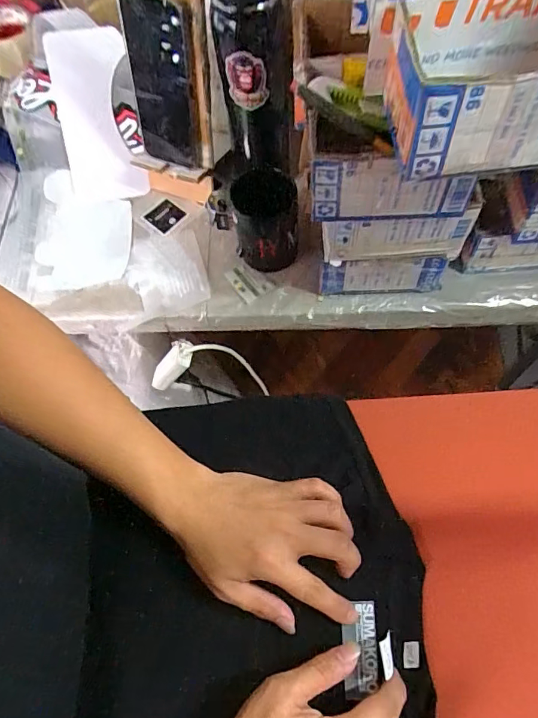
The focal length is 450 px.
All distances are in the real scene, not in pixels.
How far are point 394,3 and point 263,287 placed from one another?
0.333 m

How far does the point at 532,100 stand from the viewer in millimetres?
321

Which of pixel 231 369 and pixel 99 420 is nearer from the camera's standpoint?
pixel 99 420

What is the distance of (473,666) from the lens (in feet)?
1.029

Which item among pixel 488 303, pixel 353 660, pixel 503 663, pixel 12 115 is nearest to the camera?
pixel 353 660

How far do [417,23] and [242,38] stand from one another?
0.830ft

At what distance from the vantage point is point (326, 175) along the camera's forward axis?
42.1 cm

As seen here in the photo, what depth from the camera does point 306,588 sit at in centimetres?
31.2

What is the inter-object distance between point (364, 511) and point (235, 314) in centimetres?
34.8

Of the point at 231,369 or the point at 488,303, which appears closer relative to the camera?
the point at 488,303

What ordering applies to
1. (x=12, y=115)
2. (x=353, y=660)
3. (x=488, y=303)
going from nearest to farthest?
(x=353, y=660)
(x=488, y=303)
(x=12, y=115)

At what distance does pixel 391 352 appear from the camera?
1.000 m

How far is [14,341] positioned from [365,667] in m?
0.345

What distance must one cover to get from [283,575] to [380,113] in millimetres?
415

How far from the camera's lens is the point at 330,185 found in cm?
43.3

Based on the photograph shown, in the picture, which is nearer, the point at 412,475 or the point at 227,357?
the point at 412,475

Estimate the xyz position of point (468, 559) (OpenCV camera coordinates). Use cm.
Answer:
(16.6, 16.7, 34.6)

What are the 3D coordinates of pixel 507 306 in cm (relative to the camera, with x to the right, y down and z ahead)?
(31.7, -6.5, 60.2)

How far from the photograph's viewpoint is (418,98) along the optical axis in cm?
32.5

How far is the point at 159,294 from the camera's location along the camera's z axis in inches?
25.73

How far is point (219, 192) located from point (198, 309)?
171mm

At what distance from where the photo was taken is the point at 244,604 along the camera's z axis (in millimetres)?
320

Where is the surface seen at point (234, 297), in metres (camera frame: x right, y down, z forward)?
(-0.045, -0.077, 0.640)
